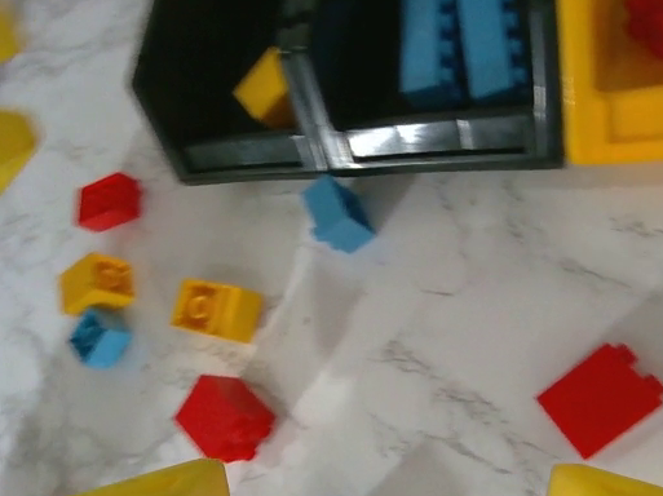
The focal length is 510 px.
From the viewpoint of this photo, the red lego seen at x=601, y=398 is 20 cm away.
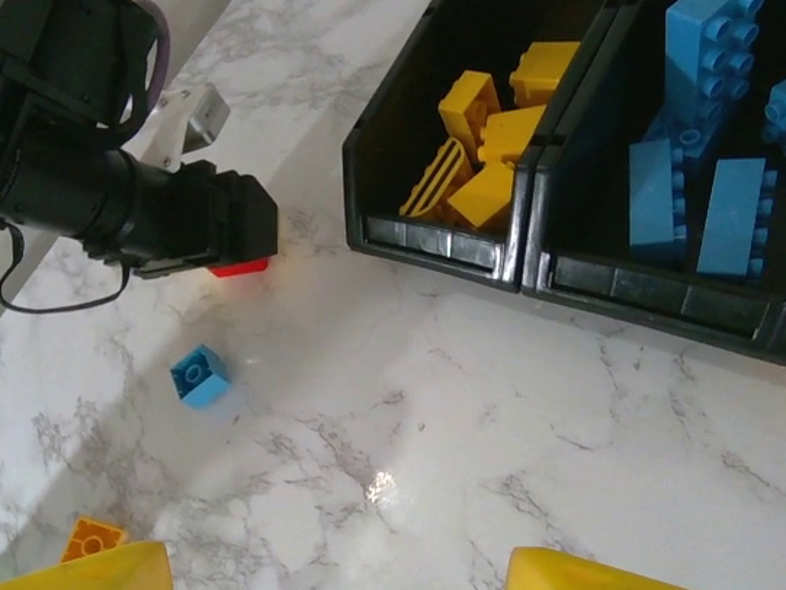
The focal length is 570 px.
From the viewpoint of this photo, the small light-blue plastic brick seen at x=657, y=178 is 29 cm away.
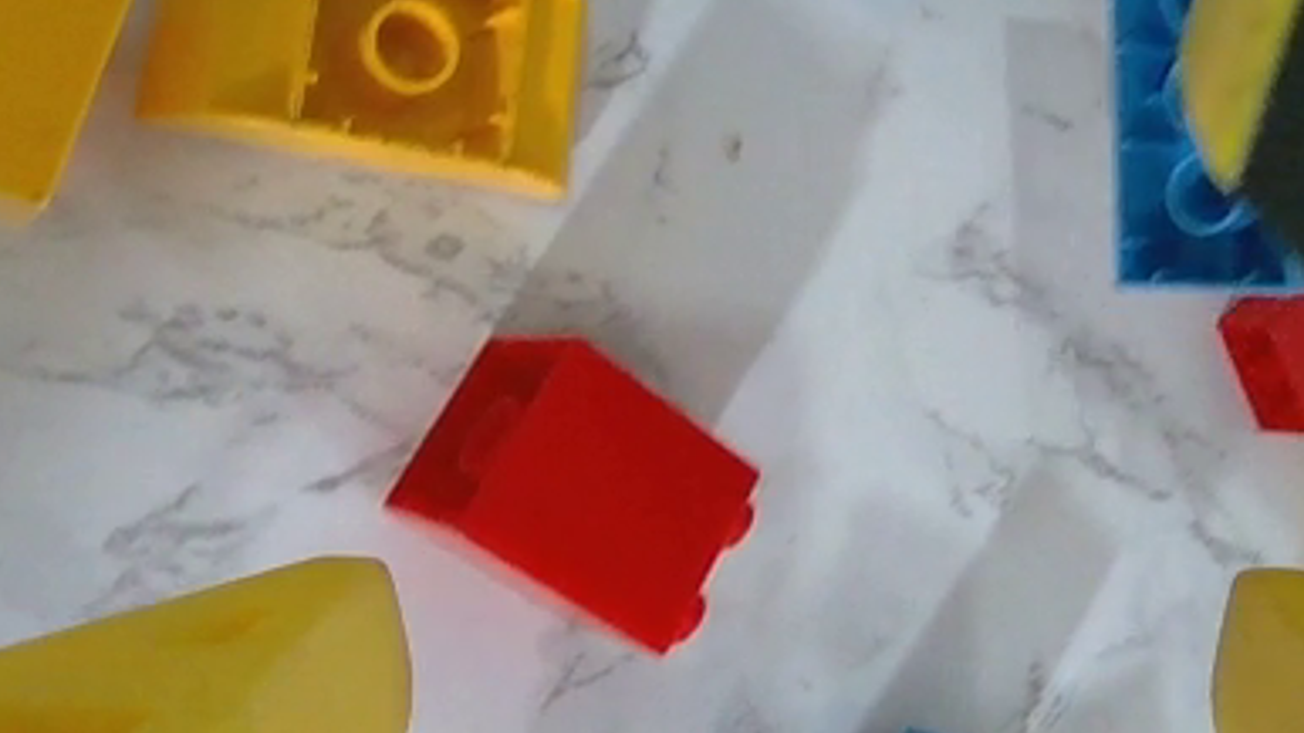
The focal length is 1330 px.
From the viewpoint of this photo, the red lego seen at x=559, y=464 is 18 cm away.
